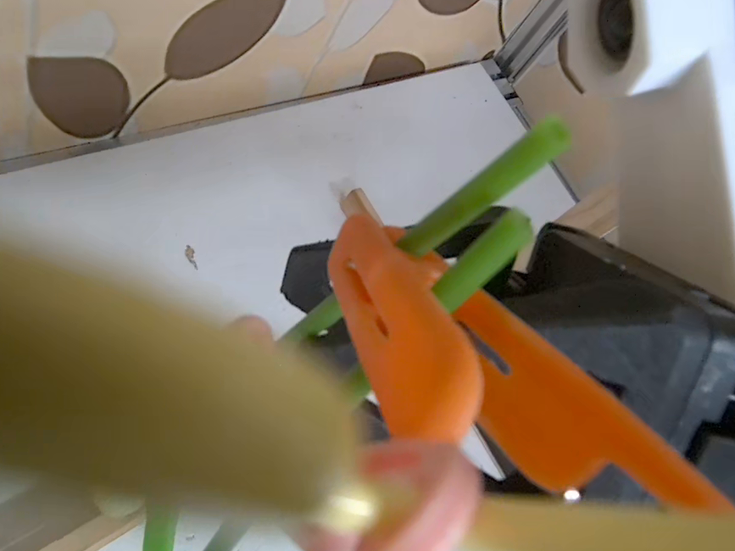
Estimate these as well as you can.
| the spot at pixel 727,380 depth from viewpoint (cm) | 14.3 |
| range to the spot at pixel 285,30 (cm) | 48.1 |
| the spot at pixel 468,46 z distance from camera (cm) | 68.9 |
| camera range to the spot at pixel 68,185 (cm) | 41.4 |
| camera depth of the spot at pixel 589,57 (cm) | 16.4 |
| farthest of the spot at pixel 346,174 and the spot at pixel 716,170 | spot at pixel 346,174 |
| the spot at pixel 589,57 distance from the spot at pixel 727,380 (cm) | 8.4 |
